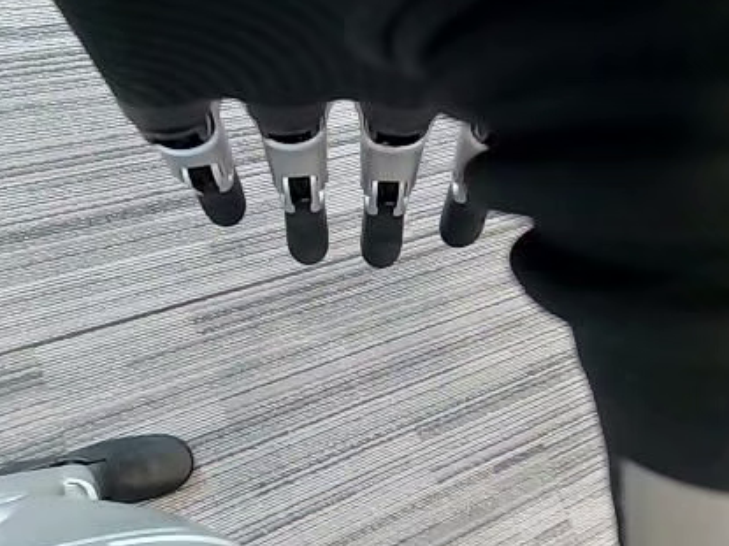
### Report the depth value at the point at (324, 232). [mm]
The depth is 189 millimeters.

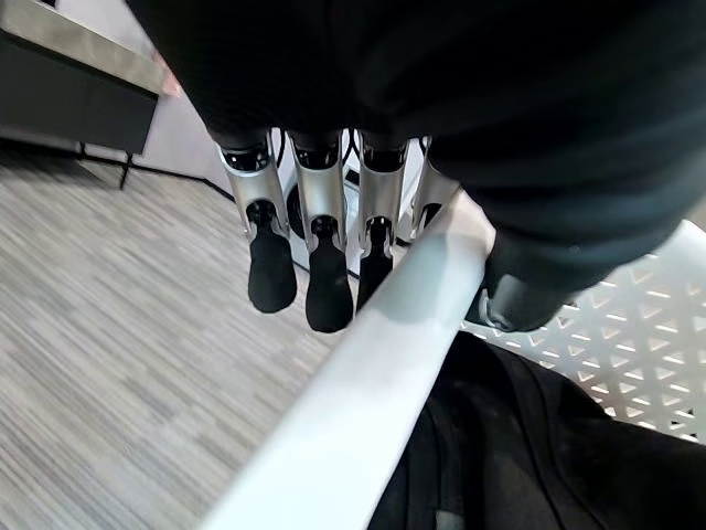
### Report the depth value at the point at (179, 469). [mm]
The depth is 735 millimeters.

